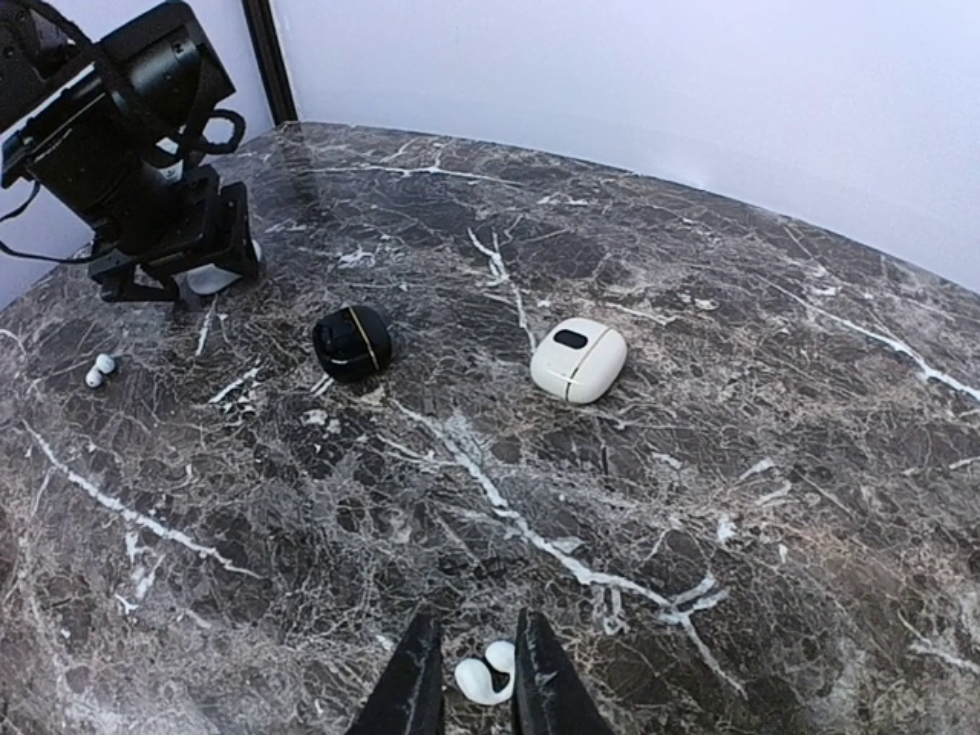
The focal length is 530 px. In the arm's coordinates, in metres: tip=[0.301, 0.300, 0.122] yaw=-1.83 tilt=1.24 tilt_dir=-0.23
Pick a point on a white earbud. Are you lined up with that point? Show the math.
White earbud: at (487, 676)
Going straight down, the gripper lands at: (500, 712)
Offset right in the image ≈ -0.004 m
Offset up in the image ≈ 0.014 m
Image right, in the arm's axes = (cos(yaw), sin(yaw)) = (cos(-1.83), sin(-1.83)) = (-0.256, -0.967)
Image up, in the arm's axes = (-sin(yaw), cos(yaw)) = (0.967, -0.256)
Move = offset right · image right + offset up · image up = -0.004 · (-0.256, -0.967) + 0.014 · (0.967, -0.256) = (0.015, 0.000) m
Goal = tip + move = (0.301, 0.300) + (0.015, 0.000) = (0.316, 0.300) m
Distance to move = √(0.015² + 0.000²) = 0.015 m
Lined up (within 0.02 m)? 0.015 < 0.02, so yes
